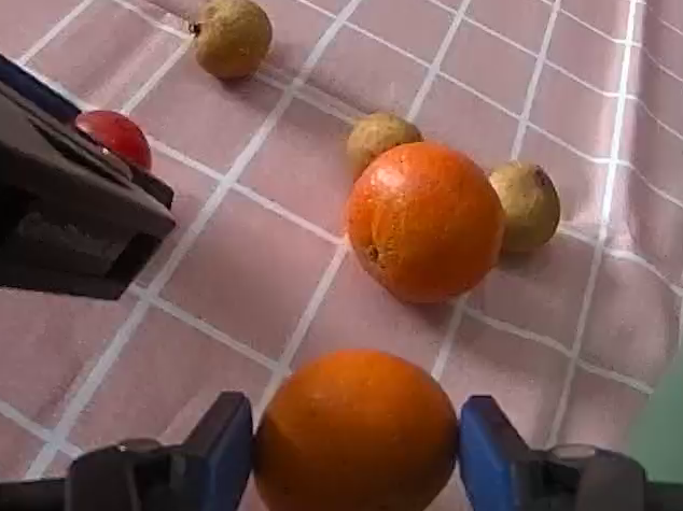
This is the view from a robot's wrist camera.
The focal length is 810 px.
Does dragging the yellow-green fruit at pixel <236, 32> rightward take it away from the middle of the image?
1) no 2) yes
1

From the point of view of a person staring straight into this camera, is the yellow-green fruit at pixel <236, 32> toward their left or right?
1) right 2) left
1

